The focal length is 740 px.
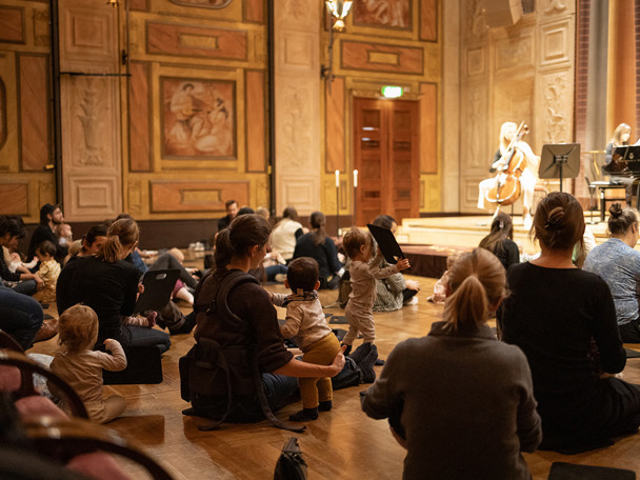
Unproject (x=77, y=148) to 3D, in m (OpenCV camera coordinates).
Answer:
(-3.75, -1.41, 11.42)

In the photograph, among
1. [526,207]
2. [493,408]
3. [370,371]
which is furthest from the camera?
[526,207]

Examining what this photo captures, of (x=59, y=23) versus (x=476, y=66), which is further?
(x=476, y=66)

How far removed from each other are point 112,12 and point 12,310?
8272 mm

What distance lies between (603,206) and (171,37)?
7.16m

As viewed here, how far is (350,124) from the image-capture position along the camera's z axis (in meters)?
13.5

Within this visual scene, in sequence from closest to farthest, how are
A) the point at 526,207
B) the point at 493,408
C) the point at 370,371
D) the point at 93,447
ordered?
1. the point at 93,447
2. the point at 493,408
3. the point at 370,371
4. the point at 526,207

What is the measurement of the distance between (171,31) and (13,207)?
3736 millimetres

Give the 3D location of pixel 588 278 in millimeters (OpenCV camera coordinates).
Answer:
(1044, 149, 2872)

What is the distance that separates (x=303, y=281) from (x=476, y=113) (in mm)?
11304

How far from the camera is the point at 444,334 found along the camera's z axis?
79.3 inches

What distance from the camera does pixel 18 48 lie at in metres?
11.0

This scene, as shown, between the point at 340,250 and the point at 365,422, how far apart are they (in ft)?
19.1

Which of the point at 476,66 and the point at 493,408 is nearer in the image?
the point at 493,408

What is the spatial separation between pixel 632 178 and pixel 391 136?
17.8ft

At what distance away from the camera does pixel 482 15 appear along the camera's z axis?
1377cm

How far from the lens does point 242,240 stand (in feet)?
10.8

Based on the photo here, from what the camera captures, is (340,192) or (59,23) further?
(340,192)

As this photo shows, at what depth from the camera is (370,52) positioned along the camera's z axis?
13.5 meters

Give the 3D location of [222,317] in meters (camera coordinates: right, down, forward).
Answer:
(-0.43, 0.34, 3.29)

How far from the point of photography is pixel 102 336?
162 inches

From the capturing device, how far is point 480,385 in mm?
1936

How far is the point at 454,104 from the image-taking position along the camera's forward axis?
47.6ft
